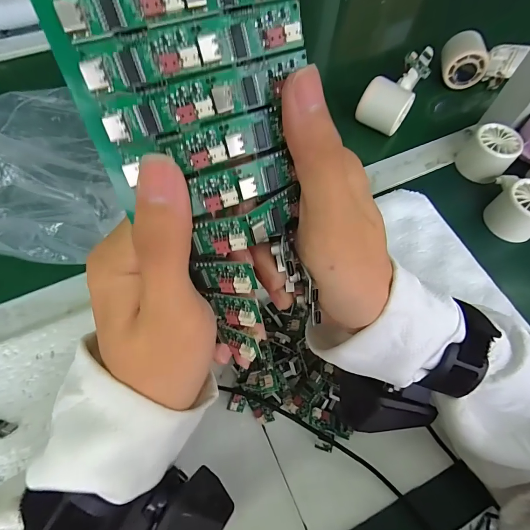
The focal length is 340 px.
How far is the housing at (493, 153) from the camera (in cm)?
41.8
